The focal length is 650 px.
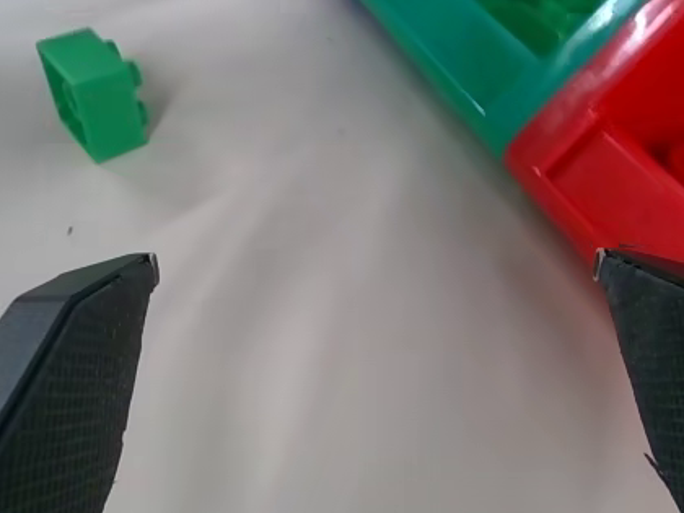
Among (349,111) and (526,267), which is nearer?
(526,267)

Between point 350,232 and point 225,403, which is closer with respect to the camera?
point 225,403

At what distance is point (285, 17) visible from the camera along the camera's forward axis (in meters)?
0.301

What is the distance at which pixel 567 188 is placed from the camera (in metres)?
0.179

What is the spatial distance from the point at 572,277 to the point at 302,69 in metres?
0.143

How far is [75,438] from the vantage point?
0.238ft

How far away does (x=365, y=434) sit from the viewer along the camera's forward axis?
0.162m

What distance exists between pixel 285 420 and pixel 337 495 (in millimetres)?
23

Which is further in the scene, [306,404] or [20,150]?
[20,150]

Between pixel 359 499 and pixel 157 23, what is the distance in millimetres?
234

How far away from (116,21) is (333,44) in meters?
0.101

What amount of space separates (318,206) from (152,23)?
0.467ft

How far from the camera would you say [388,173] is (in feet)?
0.747

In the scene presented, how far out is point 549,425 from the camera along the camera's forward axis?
16.4 cm

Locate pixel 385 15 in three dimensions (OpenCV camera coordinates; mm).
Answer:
(17, -94, 245)

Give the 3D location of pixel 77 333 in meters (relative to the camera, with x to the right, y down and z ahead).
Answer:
(-0.030, 0.009, 0.074)

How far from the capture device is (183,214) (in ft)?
0.699

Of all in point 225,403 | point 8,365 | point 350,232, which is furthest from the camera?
point 350,232

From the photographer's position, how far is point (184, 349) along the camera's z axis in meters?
0.177

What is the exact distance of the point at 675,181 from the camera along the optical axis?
0.163 metres

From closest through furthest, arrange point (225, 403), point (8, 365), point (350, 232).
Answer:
point (8, 365) → point (225, 403) → point (350, 232)

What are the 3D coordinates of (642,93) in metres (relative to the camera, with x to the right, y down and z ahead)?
(0.083, -0.045, 0.174)

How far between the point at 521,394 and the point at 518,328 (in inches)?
0.84
